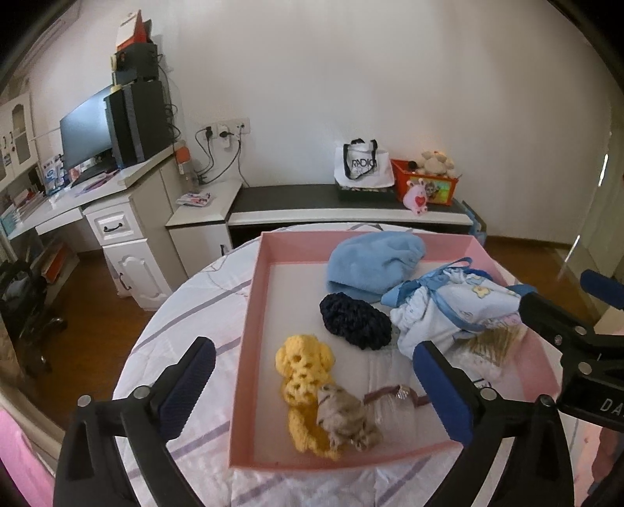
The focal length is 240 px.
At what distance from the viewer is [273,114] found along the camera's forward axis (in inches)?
36.36

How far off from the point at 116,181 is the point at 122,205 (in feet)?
0.343

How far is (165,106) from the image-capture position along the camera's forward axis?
0.884 m

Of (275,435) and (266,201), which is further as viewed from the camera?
(266,201)

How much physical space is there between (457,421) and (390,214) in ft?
3.586

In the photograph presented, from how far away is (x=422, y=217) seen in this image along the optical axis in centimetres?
106.5

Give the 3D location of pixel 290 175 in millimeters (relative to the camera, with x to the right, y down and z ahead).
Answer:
(-90, -459, 1131)

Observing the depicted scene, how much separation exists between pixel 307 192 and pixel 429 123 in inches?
28.22

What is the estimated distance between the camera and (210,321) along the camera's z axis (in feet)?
1.127

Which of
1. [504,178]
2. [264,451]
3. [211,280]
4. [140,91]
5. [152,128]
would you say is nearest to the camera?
[264,451]

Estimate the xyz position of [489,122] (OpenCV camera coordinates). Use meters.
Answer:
(0.965, -0.791, 0.868)

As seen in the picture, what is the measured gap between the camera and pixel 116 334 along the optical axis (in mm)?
1133

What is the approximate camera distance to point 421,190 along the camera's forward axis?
3.440ft

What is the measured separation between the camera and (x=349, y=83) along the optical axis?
824 millimetres

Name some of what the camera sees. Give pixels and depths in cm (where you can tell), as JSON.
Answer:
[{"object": "pink tray", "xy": [250, 312]}, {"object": "small tabby cat plush", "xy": [343, 417]}, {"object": "cloth-covered round table", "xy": [187, 312], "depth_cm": 35.3}]

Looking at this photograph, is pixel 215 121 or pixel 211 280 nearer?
pixel 211 280

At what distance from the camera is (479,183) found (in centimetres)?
112.7

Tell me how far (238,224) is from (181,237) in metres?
0.298
